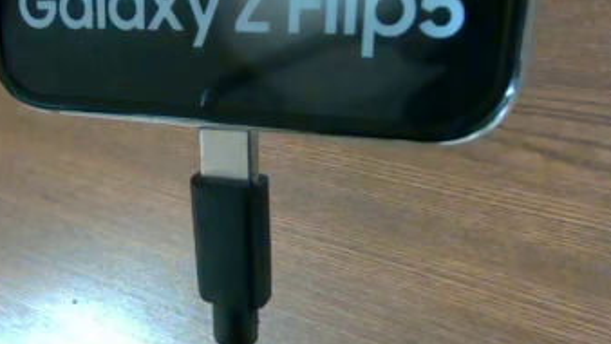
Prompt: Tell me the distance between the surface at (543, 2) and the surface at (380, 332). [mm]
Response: Approximately 194 millimeters

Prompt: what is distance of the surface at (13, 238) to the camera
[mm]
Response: Approximately 453 millimeters

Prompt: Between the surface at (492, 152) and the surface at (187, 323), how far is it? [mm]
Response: Approximately 215 millimeters

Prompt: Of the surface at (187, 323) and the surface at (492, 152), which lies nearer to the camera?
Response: The surface at (492, 152)

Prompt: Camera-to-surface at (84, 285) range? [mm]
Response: Approximately 418 millimeters

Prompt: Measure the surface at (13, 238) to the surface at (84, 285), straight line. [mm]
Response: Approximately 87 millimeters

